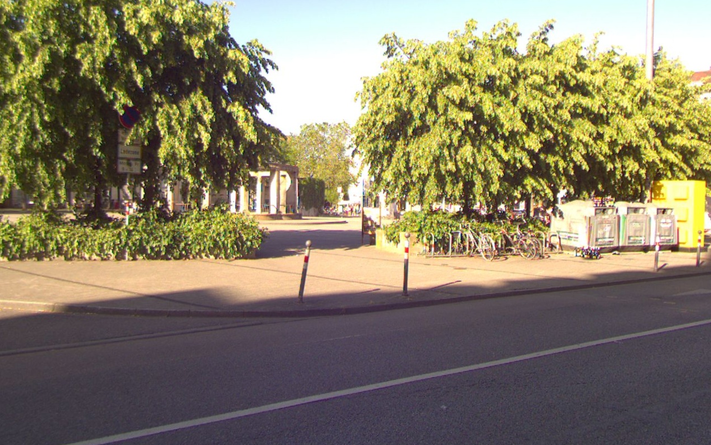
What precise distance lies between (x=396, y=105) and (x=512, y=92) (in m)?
3.65

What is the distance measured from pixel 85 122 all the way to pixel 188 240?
11.9ft

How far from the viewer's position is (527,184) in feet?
57.5

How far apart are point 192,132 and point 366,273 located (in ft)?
17.6

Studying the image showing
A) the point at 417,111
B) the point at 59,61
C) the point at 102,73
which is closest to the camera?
the point at 102,73

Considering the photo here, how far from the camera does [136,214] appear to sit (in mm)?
13797

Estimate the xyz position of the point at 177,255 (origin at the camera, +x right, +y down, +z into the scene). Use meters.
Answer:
(-4.52, 0.79, 13.73)

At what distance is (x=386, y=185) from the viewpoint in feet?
57.4

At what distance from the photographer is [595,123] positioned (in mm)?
18342

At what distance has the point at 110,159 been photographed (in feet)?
45.3

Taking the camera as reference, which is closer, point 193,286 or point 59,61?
point 193,286

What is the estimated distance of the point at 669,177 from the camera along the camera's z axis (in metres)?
20.5

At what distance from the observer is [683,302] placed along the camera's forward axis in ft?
29.7

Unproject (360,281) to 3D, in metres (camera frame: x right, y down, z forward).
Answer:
(0.08, 1.09, 10.72)

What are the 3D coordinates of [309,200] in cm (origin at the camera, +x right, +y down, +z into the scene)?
(-624, -278, 7277)

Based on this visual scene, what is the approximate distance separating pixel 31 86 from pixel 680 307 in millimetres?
12574

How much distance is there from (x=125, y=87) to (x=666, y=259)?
14.9m

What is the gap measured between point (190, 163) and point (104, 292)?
580 cm

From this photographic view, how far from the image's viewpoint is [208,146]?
13.8 m

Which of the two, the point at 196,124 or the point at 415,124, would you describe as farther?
the point at 415,124

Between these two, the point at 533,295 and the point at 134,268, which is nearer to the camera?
the point at 533,295

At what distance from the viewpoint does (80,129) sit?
40.2 feet

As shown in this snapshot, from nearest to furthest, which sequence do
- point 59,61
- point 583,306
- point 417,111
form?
1. point 583,306
2. point 59,61
3. point 417,111
